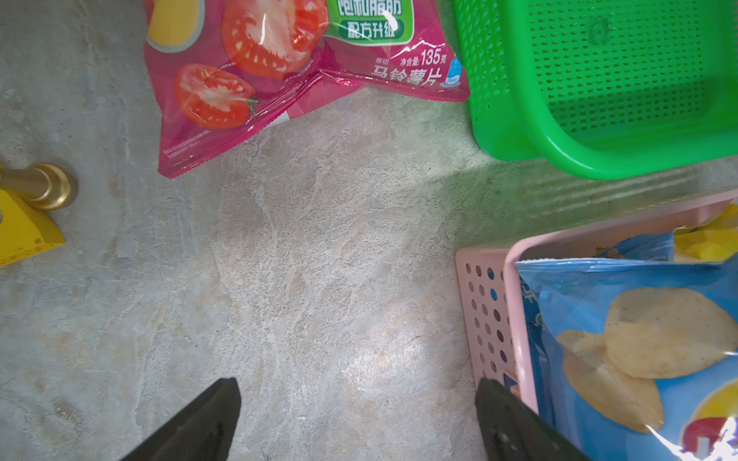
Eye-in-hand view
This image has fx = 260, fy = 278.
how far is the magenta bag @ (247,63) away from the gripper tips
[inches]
6.0 in
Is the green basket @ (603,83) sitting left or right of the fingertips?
right
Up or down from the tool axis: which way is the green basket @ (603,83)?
up
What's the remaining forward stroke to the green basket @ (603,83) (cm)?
24.0 cm
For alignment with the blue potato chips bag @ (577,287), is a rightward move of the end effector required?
yep
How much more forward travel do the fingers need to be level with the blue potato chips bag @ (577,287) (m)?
0.058 m
